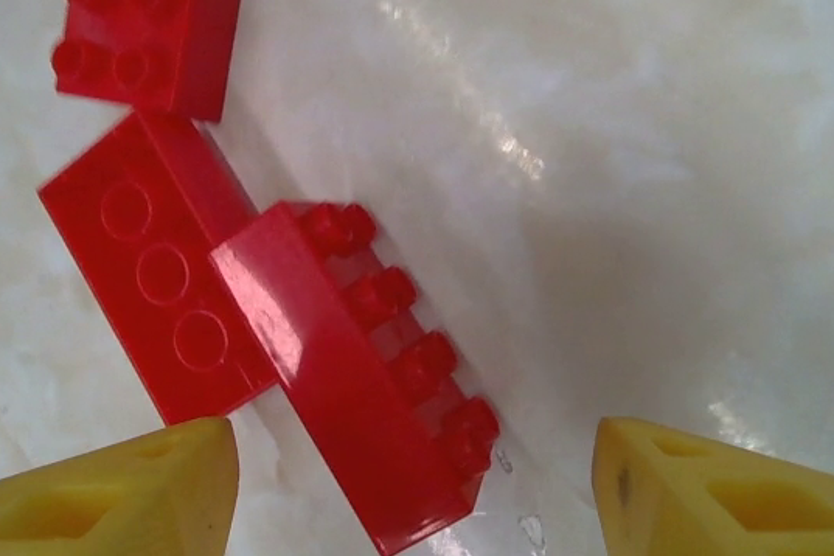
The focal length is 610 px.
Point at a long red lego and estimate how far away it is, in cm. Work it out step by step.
Position in the image: (389, 420)
Endpoints: (274, 206), (458, 520)
Apparent size = sqrt((458 - 274)**2 + (520 - 206)**2) = 364 px
Actual size ~ 6.3 cm
Depth = focal length * actual size / apparent size = 610 * 6.3 / 364 = 10.6 cm
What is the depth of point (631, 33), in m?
0.124
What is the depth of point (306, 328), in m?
0.109
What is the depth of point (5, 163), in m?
0.163
